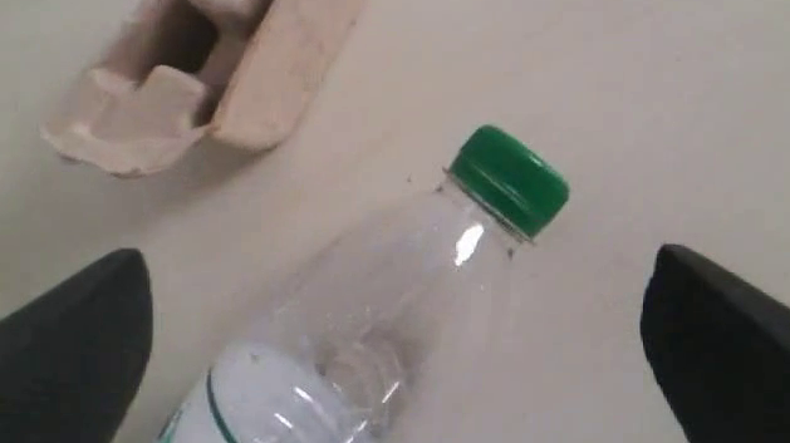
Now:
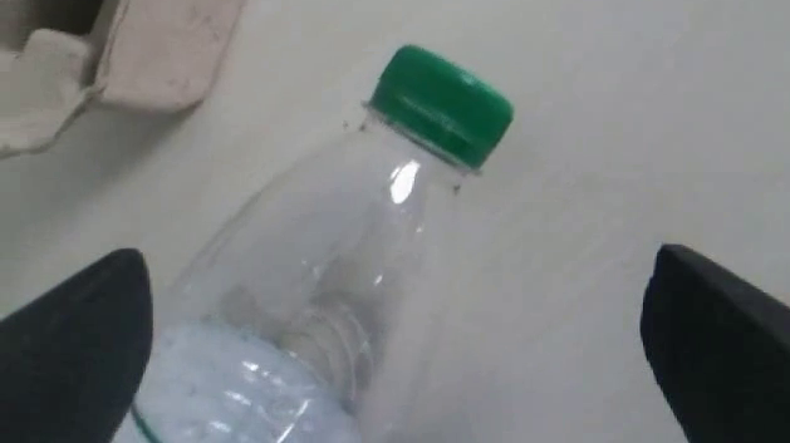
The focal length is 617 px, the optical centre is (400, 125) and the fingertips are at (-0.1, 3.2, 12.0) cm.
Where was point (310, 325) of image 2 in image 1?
[356, 359]
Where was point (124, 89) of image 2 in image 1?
[232, 128]
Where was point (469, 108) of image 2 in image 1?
[532, 185]
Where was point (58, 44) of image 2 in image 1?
[177, 81]
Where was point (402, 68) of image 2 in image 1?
[481, 144]
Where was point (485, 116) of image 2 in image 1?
[545, 193]
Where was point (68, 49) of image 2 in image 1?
[185, 86]
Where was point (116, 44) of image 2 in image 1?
[235, 90]
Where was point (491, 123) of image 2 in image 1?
[549, 200]
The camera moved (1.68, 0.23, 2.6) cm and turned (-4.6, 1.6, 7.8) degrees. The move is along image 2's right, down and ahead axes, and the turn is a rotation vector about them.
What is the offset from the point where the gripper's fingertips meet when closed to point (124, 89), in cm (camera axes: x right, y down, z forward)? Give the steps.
Match in image 1: (232, 128)
Lens distortion: small
Corrected for the turn = (232, 128) rotated by (4.6, -1.6, -7.8) degrees = (212, 103)
Parallax in x = 212 - 124 = 88 px
Pixels from centre = 212 - 400 = -188 px
Depth = (focal length * move right - pixels from centre * move ahead) / parallax = (617 * 1.68 - (-188) * 2.6) / 88 = (1036.56 - (-488.8)) / 88 = 1525.36 / 88 = 17.3 cm
Right of the camera = (x - centre x) * depth / focal length = (124 - 400) * 17.3 / 617 = -7.7 cm
Down from the camera = (y - centre y) * depth / focal length = (89 - 125) * 17.3 / 617 = -1.0 cm
From the fingertips = (right, down, depth) - fingertips = (-7.7, -1.0, 17.3) - (-0.1, 3.2, 12.0) = (-7.6, -4.2, 5.3) cm
Between the fingers? no
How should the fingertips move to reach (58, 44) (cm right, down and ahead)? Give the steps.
Match in image 1: (177, 81)
Lens distortion: small
Corrected for the turn = (177, 81) rotated by (4.6, -1.6, -7.8) degrees = (148, 63)
Parallax in x = 148 - 58 = 90 px
Pixels from centre = 148 - 400 = -252 px
Depth = (focal length * move right - pixels from centre * move ahead) / parallax = (617 * 1.68 - (-252) * 2.6) / 90 = (1036.56 - (-655.2)) / 90 = 1691.76 / 90 = 18.8 cm
Right of the camera ≈ -10.2 cm
Down from the camera ≈ -2.5 cm
From the fingertips = (right, down, depth) - fingertips = (-10.2, -2.5, 18.8) - (-0.1, 3.2, 12.0) = (-10.1, -5.7, 6.8) cm
Between the fingers? no
